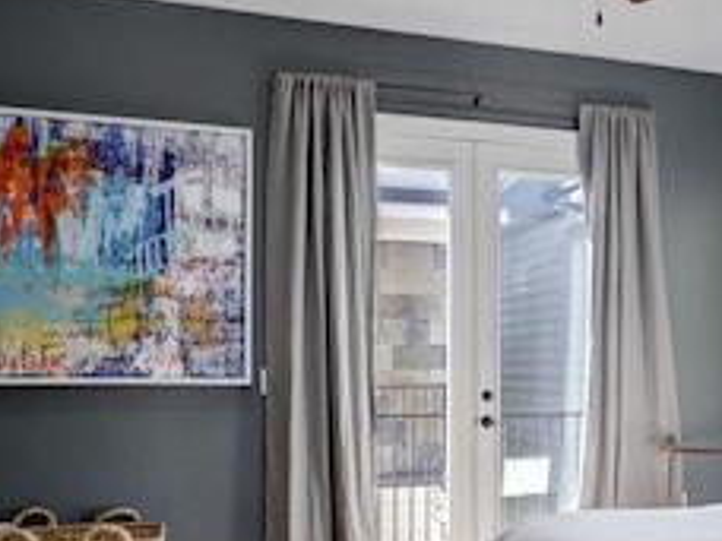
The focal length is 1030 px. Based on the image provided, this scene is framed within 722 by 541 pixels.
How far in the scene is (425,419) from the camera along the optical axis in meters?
4.99

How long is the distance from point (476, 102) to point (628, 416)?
1.73 meters

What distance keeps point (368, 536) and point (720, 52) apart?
3053 millimetres

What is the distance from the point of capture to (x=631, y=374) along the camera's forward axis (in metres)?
5.04

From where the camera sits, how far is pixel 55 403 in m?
4.67

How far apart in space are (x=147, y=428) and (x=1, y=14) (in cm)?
183

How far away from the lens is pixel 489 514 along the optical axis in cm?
501

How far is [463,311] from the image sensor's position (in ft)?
16.5

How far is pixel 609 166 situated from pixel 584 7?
77 centimetres

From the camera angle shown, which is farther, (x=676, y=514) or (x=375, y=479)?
(x=375, y=479)

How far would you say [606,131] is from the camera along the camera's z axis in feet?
17.0

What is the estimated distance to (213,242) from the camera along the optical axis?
480cm

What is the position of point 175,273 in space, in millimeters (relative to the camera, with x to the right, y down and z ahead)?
(-773, 32, 4748)

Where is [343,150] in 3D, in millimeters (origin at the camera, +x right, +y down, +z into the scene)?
(-52, -536, 4912)

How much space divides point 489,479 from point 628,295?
116 cm

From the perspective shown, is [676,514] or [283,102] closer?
[676,514]

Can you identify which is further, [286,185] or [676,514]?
[286,185]

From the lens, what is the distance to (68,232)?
4.68 meters

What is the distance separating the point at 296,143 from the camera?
4.89m

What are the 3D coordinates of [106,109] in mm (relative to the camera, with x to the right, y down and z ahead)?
(-1054, -672, 4847)

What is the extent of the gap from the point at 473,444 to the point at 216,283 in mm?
1424
